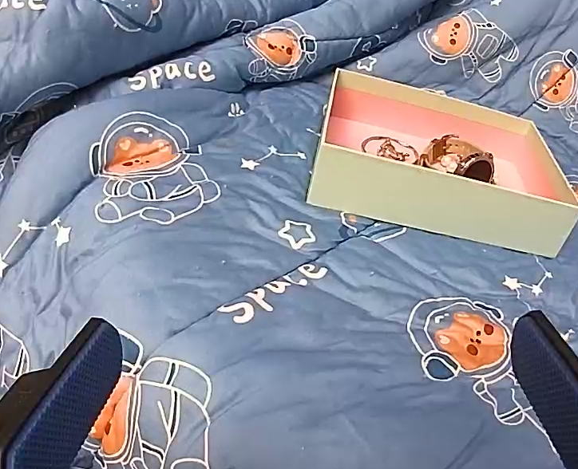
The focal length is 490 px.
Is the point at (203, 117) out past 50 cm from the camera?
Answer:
no
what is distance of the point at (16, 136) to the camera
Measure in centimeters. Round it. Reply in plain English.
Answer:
Seen from the camera, the point at (16, 136) lies at a depth of 33 cm.
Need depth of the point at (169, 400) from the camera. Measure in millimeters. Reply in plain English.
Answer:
The depth of the point at (169, 400) is 209 mm.
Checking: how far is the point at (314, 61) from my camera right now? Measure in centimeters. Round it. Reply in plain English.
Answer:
In this image, the depth of the point at (314, 61) is roughly 47 cm.
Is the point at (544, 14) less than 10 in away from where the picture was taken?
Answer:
no
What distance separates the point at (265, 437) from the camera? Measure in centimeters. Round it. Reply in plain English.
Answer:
In this image, the depth of the point at (265, 437) is roughly 20 cm.
